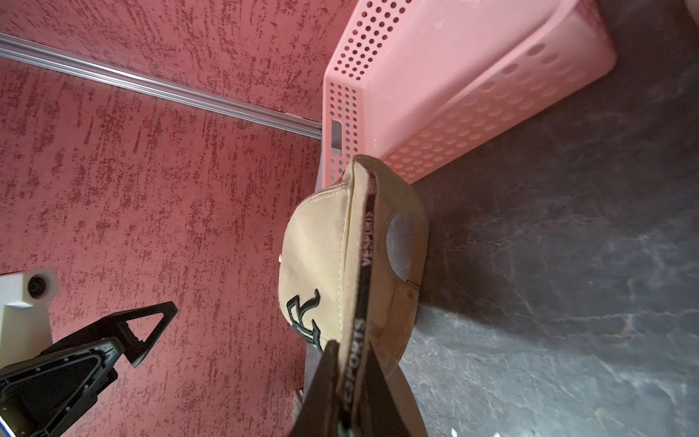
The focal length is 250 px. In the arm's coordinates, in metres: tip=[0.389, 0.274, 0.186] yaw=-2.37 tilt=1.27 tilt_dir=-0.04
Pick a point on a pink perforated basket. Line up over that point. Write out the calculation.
Pink perforated basket: at (440, 71)
Spot straight below the gripper: (583, 332)
Gap right in the image ≈ -0.071 m
Gap up in the image ≈ 0.261 m
Image right, in the arm's axes = (cos(yaw), sin(yaw)) = (cos(-2.37), sin(-2.37)) = (-0.717, -0.697)
Image up, in the arm's axes = (-sin(yaw), cos(yaw)) = (0.697, -0.717)
Move = gap right × image right + gap up × image up = -0.071 × (-0.717, -0.697) + 0.261 × (0.697, -0.717) = (0.233, -0.138) m
Goal = tip + move = (0.389, 0.274) + (0.233, -0.138) = (0.622, 0.136) m
Distance to move = √(0.233² + (-0.138)²) = 0.271 m
Lined up to begin with (within 0.02 m)? 0.271 ≥ 0.02, so no
